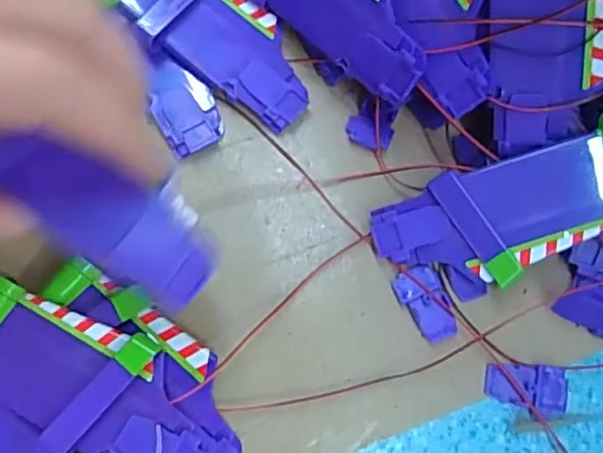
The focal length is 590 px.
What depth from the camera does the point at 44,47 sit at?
0.140 metres

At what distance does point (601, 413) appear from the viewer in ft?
0.677

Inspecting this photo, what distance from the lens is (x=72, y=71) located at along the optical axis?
144mm

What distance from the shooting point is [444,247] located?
0.210 m

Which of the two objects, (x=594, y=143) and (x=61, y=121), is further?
(x=594, y=143)

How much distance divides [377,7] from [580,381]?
0.483ft

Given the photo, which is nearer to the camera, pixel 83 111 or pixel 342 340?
pixel 83 111

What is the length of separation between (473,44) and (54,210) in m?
0.142

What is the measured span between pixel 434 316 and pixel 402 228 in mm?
33

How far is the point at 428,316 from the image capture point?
0.211 meters

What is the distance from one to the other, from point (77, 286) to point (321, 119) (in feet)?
0.360

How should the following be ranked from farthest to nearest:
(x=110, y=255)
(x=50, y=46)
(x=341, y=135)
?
(x=341, y=135) → (x=110, y=255) → (x=50, y=46)

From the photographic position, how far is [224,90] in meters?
0.230

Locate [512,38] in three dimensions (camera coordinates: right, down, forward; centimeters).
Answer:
(6.8, -6.1, 19.3)

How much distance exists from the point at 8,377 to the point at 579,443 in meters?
0.193

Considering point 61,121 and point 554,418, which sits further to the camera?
point 554,418

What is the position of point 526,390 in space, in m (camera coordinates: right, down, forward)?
(0.078, 0.056, 0.206)

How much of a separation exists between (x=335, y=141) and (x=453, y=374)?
0.097m

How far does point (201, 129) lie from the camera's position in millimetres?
228

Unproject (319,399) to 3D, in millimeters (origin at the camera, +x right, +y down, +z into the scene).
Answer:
(6, 60, 205)

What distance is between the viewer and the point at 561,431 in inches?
8.03

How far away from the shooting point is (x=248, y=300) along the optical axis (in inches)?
8.47

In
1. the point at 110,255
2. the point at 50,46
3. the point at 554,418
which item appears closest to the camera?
the point at 50,46
